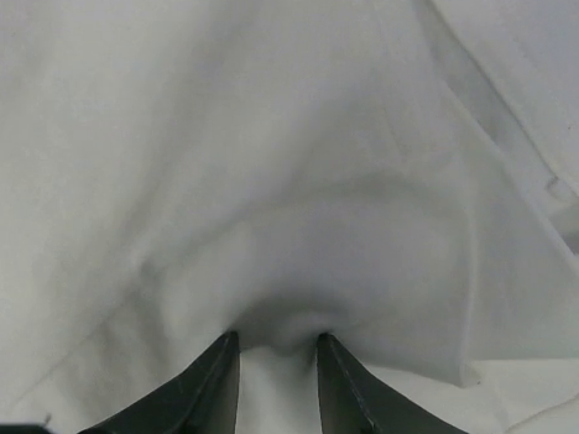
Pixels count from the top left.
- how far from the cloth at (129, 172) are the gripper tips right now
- From the end effector fingertips to the cloth it is 6.5 centimeters.
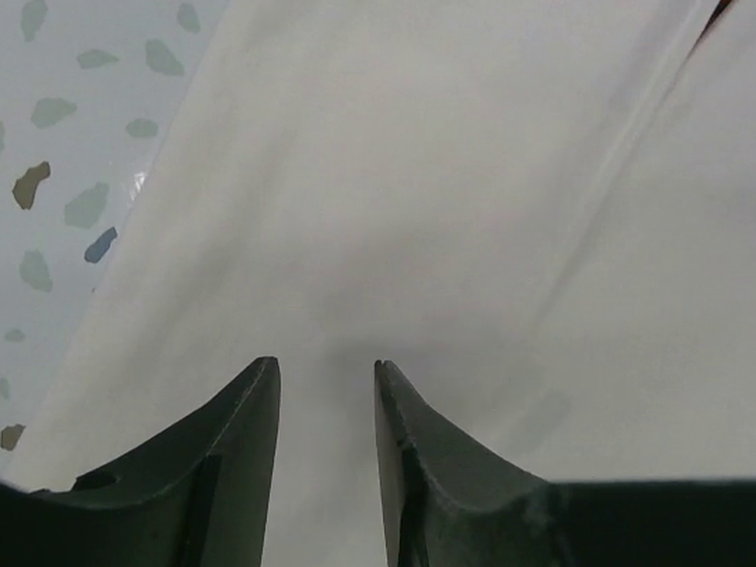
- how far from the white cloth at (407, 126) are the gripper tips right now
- From the end effector fingertips to the white cloth at (407, 126) it is 8.5 centimeters.
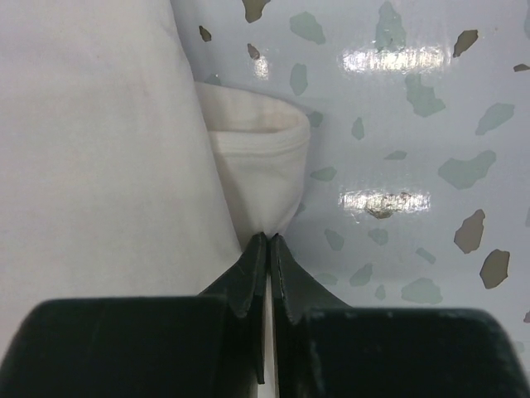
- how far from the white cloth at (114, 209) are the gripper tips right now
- From the end effector fingertips to the white cloth at (114, 209) it is 6.9 centimeters.
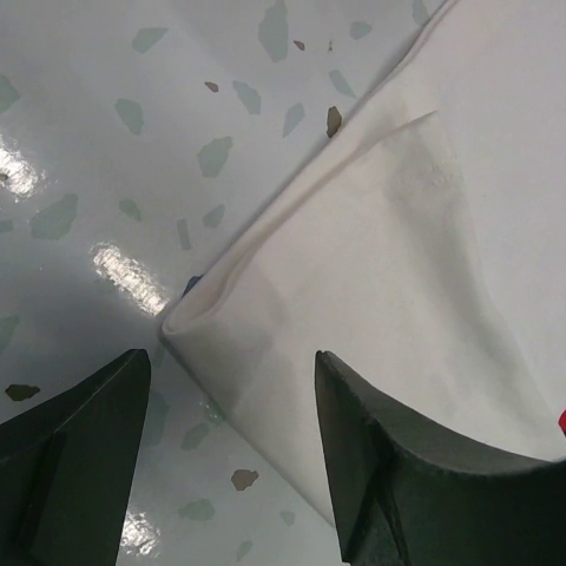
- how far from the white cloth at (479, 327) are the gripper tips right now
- From the end effector fingertips to the white cloth it is 14.5 centimeters.
